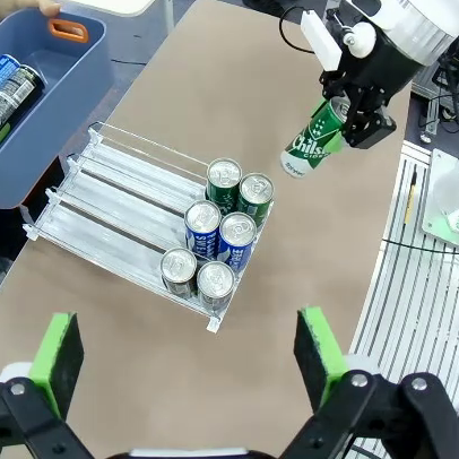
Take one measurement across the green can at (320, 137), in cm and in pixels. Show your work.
Real size ≈ 5.3 cm
Endpoints: (306, 126), (336, 151)
Size in pixels = √((336 - 306)² + (151 - 126)²) = 39 px
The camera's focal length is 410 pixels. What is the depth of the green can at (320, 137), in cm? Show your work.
Depth = focal length × real size / size in pixels = 410 × 5.3 / 39 = 55.7 cm
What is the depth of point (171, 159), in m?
0.78
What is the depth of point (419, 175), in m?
0.91
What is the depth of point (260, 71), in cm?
88.3
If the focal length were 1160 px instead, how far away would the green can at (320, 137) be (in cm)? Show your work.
Depth = focal length × real size / size in pixels = 1160 × 5.3 / 39 = 157.6 cm
